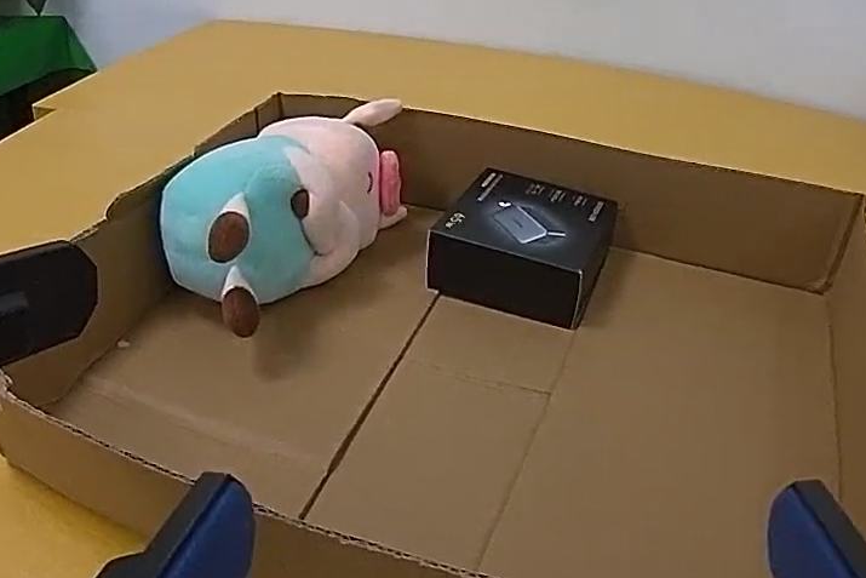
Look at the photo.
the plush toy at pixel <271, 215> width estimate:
4.0 inches
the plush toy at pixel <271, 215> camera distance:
16.2 inches
